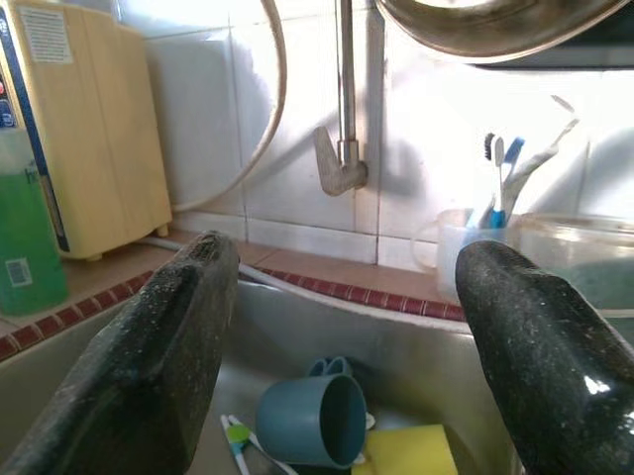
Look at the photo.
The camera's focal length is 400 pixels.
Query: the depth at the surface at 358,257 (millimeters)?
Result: 486 millimeters.
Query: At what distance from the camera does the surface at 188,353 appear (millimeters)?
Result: 66 millimeters.
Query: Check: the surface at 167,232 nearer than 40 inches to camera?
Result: Yes.
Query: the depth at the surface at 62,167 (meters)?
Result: 0.420 meters.
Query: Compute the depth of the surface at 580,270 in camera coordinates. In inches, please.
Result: 11.0 inches.
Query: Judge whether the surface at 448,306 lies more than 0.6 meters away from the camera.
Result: No.
